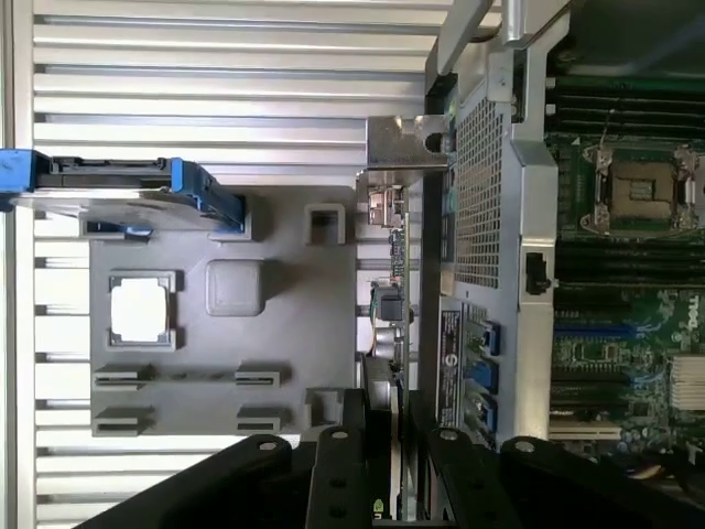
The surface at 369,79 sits 14.4in from the camera.
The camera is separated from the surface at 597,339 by 14.0in.
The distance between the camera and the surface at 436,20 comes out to 14.3in.
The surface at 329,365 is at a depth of 14.4in.
